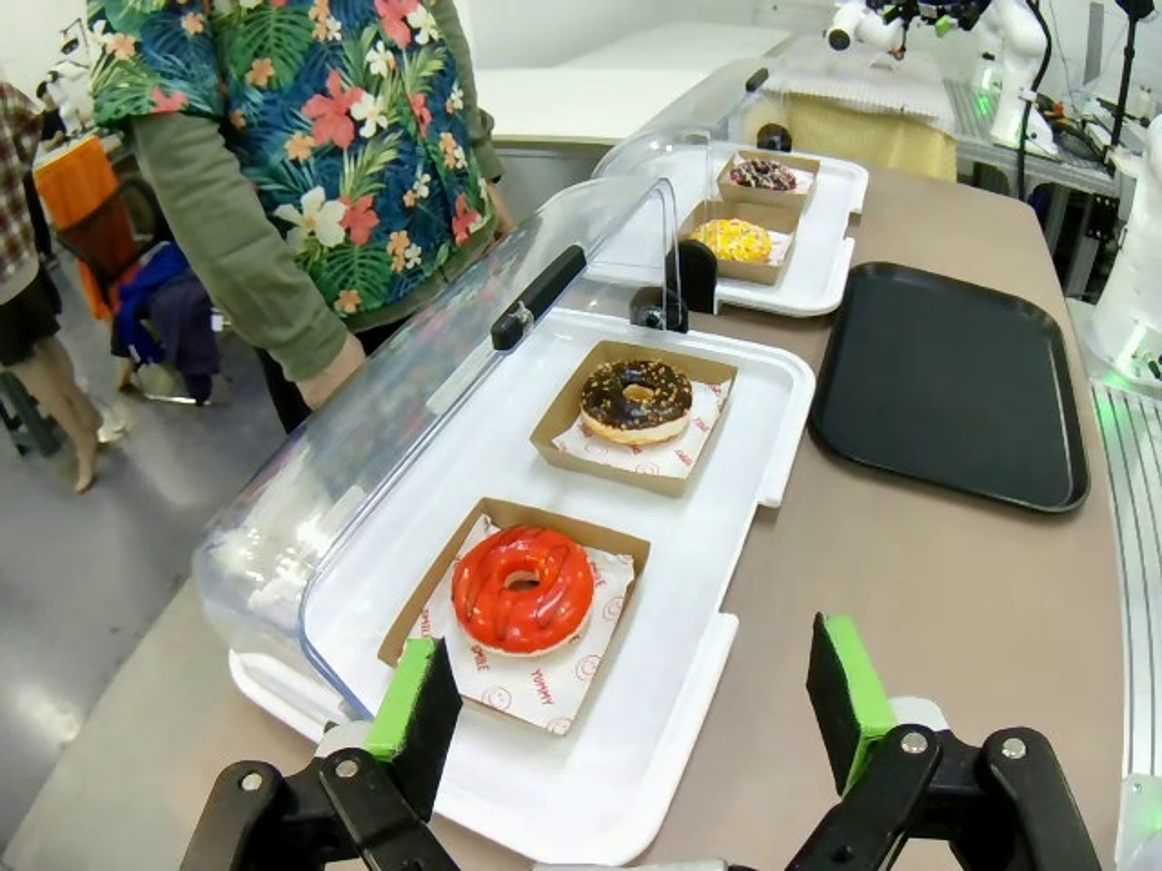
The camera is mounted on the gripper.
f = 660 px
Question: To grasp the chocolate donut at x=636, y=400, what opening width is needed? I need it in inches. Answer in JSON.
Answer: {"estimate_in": 3.6}

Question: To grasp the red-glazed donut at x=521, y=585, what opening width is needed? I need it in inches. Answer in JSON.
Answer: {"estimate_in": 3.7}

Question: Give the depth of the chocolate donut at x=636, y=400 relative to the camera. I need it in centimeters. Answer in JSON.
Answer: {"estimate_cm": 55.2}

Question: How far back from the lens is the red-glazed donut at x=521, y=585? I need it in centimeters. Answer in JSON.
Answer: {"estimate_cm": 43.2}

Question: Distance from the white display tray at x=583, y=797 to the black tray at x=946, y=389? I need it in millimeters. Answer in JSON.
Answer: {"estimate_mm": 485}

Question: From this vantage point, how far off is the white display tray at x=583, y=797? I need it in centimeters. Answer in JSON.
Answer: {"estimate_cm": 34.3}

